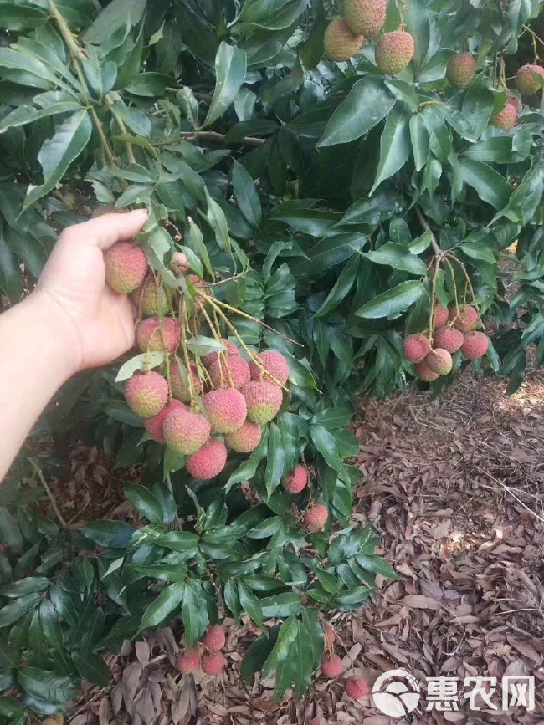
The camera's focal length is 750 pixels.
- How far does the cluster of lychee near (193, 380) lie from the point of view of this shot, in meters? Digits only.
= 0.493
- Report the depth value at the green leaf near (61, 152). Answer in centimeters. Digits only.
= 45.4
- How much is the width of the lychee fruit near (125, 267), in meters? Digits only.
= 0.033
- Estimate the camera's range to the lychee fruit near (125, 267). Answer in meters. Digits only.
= 0.479
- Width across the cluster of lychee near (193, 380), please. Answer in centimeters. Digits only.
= 9.8
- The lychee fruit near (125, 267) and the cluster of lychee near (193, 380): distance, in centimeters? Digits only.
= 8.6
